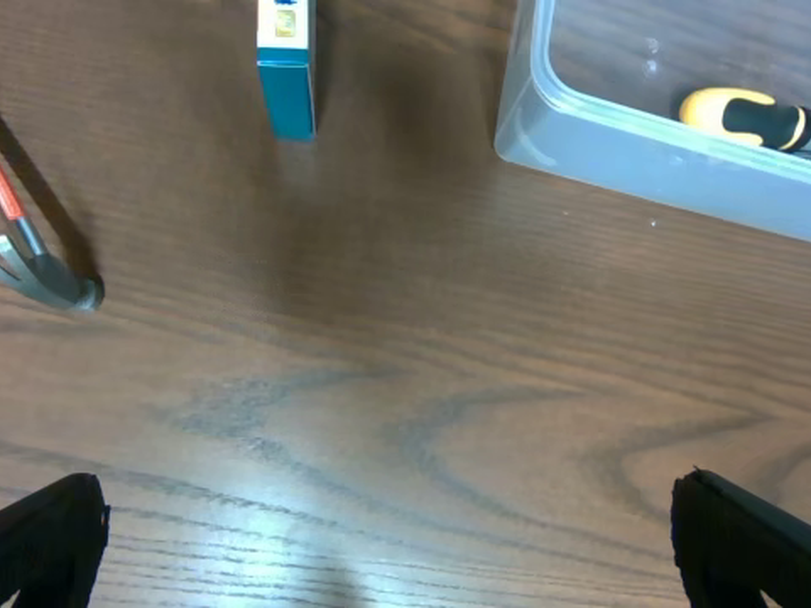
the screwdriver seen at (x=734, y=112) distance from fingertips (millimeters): 297
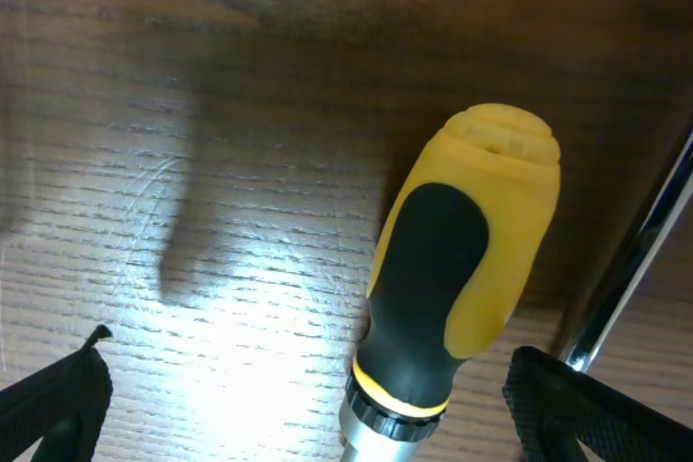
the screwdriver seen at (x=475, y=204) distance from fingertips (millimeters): 54
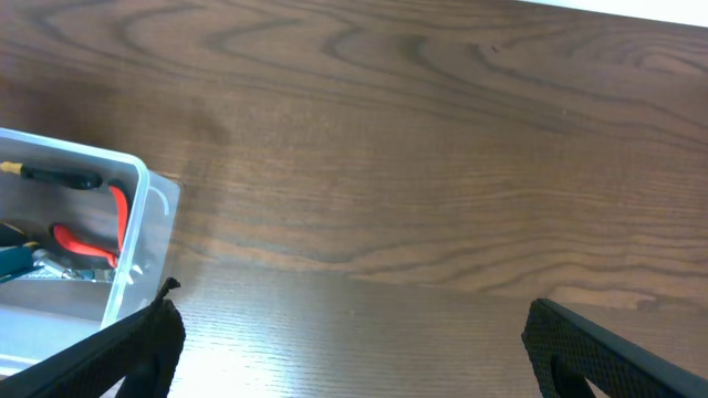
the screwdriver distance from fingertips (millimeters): 397
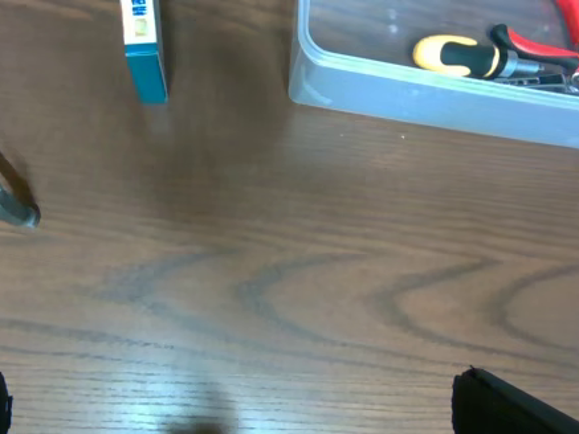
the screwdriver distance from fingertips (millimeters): 342
